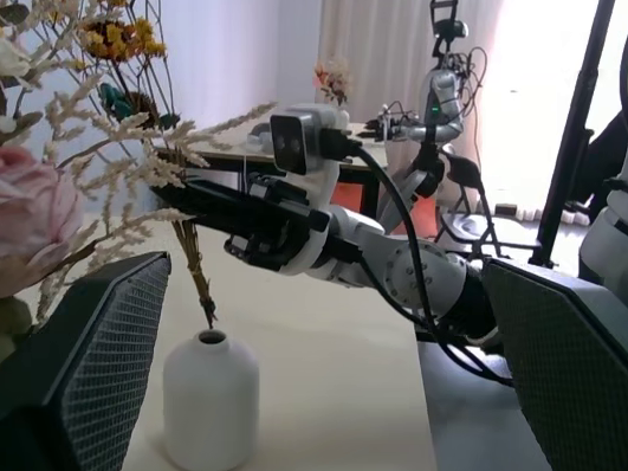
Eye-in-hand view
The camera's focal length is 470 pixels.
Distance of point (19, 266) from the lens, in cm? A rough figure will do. 12 centimeters
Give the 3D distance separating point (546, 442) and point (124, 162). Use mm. 145 millimeters
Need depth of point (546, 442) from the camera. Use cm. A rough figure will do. 8 centimeters
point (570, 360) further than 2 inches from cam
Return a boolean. true
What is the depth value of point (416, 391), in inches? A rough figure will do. 17 inches
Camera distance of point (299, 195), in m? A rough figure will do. 0.34 meters
